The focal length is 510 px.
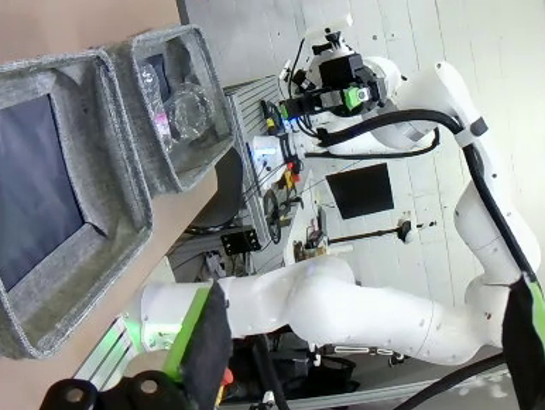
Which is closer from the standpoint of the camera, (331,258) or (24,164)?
(24,164)

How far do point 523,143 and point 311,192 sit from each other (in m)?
1.587

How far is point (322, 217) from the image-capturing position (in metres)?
2.958

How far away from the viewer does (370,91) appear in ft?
2.429

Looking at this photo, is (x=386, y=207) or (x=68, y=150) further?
(x=386, y=207)

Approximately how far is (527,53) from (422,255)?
63.67 inches

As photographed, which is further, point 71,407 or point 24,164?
point 24,164

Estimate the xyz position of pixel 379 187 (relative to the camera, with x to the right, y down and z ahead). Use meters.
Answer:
(0.603, -0.097, 2.872)

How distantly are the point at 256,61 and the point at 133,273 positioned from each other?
9.637ft

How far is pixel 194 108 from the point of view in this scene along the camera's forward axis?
0.906m

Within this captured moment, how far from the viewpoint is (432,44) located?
3.134 m

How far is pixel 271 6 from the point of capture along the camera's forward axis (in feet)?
10.703

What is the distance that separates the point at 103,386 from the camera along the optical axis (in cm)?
78.0

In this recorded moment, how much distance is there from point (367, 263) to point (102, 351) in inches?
120.20

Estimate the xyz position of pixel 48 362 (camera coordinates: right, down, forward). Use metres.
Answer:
(-0.230, 0.161, 0.474)

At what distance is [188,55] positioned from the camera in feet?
2.817

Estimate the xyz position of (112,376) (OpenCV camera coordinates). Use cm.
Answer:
(-27.6, 29.1, 81.3)

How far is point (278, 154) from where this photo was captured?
205.5cm

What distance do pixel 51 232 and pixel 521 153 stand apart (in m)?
3.364

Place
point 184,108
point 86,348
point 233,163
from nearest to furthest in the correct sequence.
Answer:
1. point 86,348
2. point 184,108
3. point 233,163

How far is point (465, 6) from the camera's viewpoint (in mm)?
3009

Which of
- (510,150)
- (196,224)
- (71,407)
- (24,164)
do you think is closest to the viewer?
(71,407)

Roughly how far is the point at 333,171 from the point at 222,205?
1.363m
